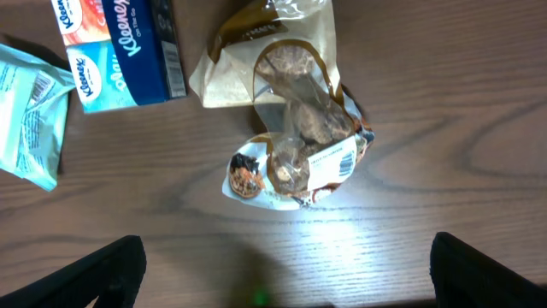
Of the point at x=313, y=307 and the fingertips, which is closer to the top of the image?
the fingertips
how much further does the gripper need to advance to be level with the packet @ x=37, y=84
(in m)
0.178m
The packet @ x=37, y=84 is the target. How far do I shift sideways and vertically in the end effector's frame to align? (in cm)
left by 21.5cm, up by 2.0cm
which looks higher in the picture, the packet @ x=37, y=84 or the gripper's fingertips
the packet @ x=37, y=84
